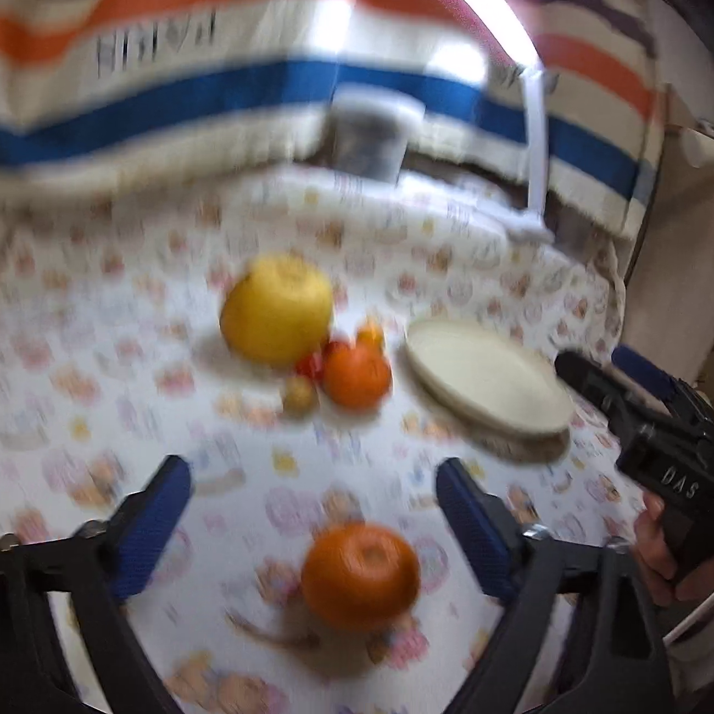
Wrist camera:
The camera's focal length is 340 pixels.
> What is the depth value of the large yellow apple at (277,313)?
9.1 in
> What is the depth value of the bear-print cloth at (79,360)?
8.9 in
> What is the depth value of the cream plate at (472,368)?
12.7 in
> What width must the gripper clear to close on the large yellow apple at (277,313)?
3.1 in
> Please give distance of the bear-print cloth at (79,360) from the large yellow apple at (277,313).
6.6 in
